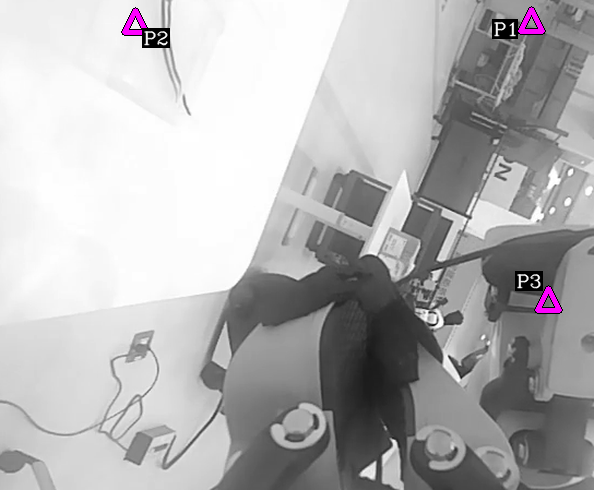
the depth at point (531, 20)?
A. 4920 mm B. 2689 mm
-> A. 4920 mm
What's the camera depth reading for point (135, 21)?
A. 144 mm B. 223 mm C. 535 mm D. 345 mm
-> D. 345 mm
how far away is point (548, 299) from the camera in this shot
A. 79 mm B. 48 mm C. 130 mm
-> C. 130 mm
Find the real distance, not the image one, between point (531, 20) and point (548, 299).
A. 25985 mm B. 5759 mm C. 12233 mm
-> B. 5759 mm
